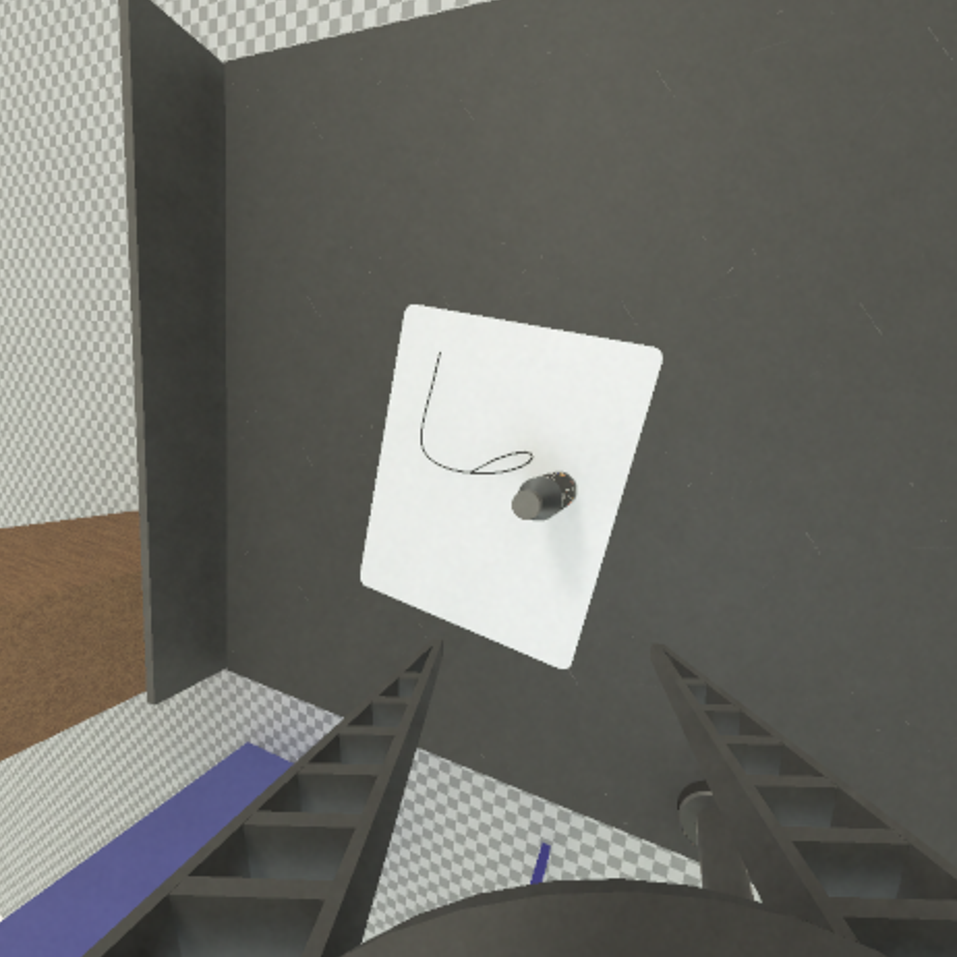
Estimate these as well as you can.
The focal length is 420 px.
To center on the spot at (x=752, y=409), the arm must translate right.
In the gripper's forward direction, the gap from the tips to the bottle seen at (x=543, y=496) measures 0.295 meters.
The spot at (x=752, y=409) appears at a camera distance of 0.473 meters.
